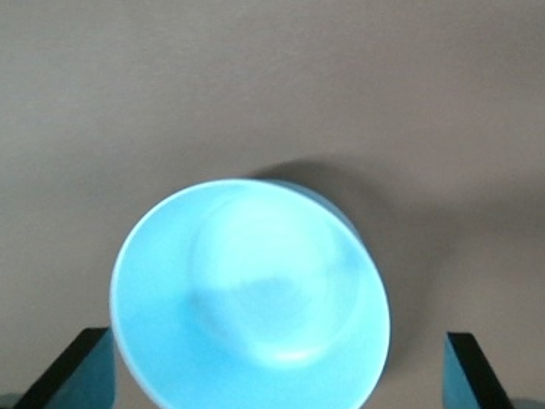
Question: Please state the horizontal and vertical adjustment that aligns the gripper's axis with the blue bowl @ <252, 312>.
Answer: 2.2cm to the left, then 4.0cm down

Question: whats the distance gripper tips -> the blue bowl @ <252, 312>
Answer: 12.3cm

